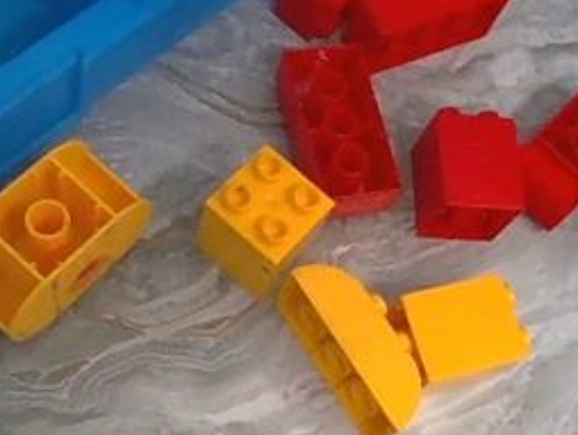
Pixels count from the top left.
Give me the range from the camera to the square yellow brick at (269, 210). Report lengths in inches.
approximately 11.7in

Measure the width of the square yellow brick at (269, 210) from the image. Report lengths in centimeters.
approximately 4.4cm

